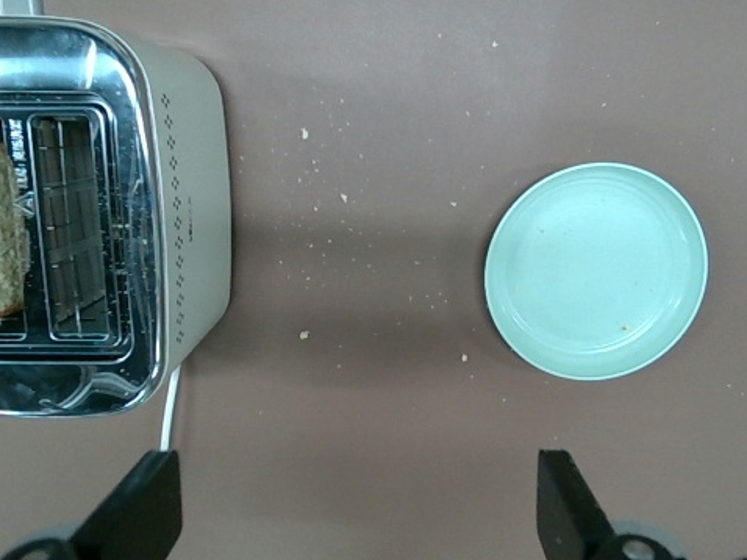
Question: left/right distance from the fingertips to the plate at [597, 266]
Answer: right by 19.0 cm

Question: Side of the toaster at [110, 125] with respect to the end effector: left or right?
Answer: left

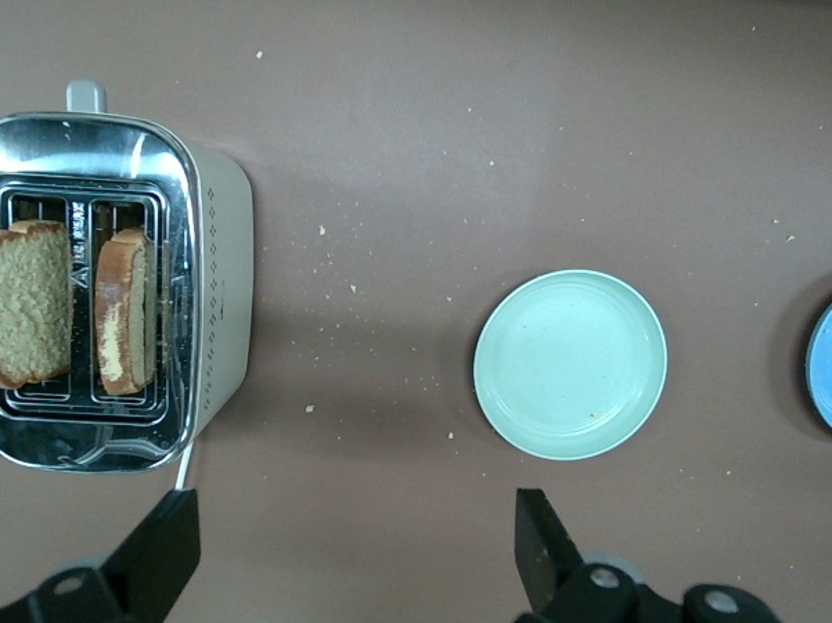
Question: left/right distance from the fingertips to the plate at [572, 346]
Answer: right by 19.5 cm

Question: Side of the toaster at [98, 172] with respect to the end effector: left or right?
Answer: left

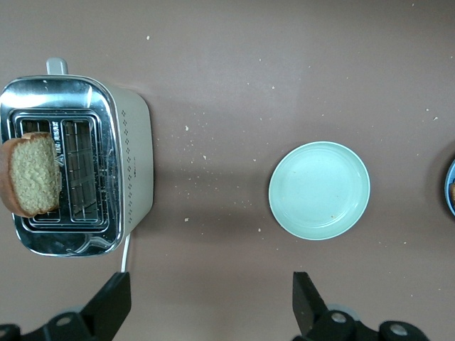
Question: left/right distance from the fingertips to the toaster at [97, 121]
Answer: left by 16.0 cm

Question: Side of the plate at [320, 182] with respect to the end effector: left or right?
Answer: right

